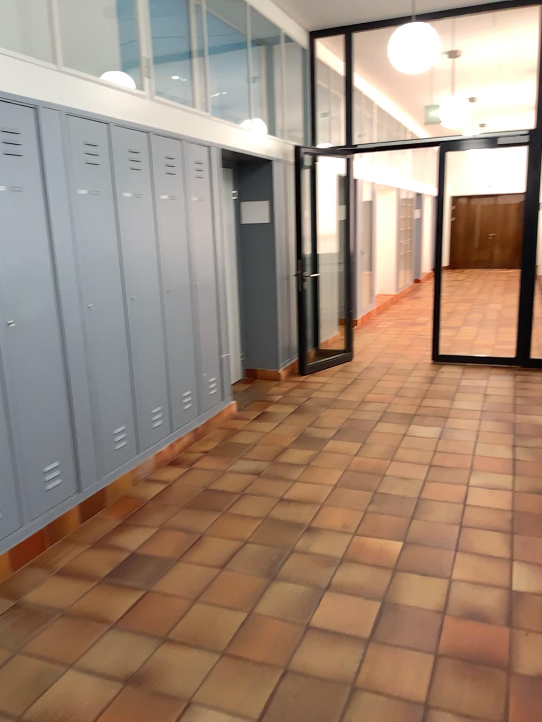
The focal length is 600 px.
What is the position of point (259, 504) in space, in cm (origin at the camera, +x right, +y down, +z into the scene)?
(-6, 87, 346)

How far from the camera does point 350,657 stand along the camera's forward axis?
2219 mm

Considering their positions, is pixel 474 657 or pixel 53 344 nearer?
pixel 474 657

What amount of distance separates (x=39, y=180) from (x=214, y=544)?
200 cm

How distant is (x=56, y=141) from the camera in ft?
9.97

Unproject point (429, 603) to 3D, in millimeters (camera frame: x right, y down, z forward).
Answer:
(670, 1055, 2531)

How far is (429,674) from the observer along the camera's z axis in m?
2.12

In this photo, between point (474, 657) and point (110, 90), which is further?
point (110, 90)

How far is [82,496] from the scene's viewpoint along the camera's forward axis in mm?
3369

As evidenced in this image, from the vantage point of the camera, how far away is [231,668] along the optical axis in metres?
2.19

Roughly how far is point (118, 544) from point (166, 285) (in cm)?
178

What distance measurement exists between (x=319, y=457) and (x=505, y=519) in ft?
4.33

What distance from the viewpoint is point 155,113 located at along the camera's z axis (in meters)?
3.85

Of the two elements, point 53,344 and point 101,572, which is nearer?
point 101,572

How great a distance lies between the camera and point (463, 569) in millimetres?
2775

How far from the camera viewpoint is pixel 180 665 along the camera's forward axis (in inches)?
87.0

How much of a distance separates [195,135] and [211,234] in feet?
2.46

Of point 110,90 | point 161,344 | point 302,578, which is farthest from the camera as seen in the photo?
point 161,344

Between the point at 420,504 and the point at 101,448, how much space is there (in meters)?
1.87

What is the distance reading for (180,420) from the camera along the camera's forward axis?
14.4 feet

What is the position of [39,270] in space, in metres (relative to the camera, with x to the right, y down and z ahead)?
(-1.14, -0.41, 2.97)

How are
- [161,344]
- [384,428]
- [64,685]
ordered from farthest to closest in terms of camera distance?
1. [384,428]
2. [161,344]
3. [64,685]

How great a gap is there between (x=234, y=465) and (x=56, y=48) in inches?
110
